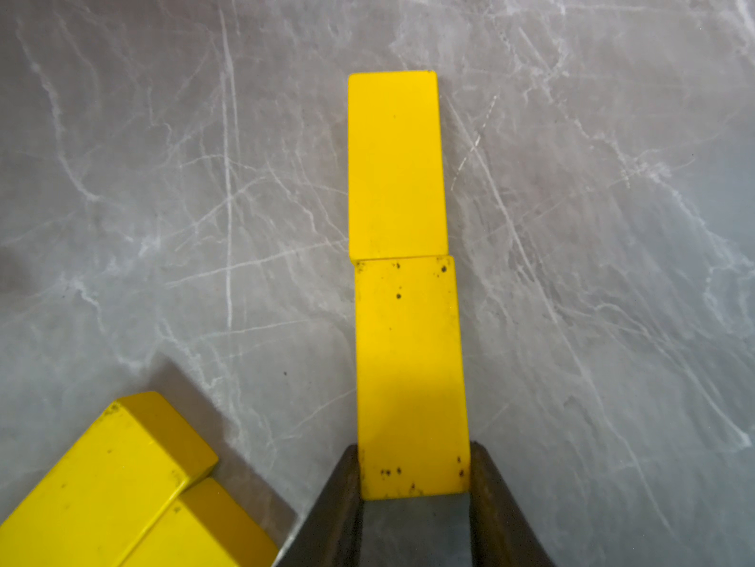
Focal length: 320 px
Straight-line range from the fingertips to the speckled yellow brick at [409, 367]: 1.1 inches.
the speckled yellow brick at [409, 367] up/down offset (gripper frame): 1.0 inches up.
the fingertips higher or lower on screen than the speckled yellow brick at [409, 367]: Lower.
